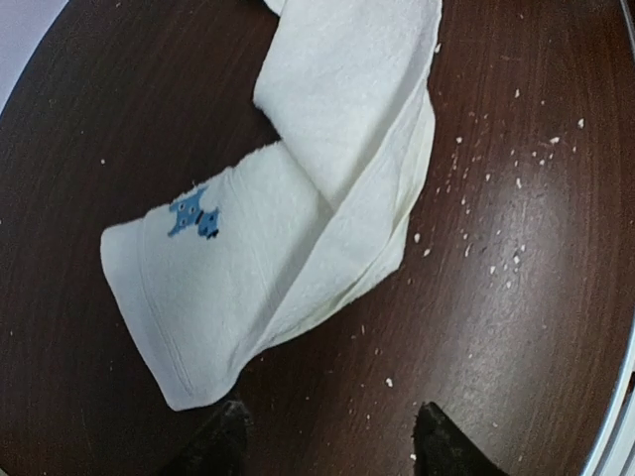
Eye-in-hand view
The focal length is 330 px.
- the point at (528, 396) depth (cm): 16
- the point at (160, 256) camera range (cm): 18
- the point at (477, 99) depth (from camera) (cm): 19
- nearer of the point at (205, 100) and the point at (236, 309): point at (236, 309)
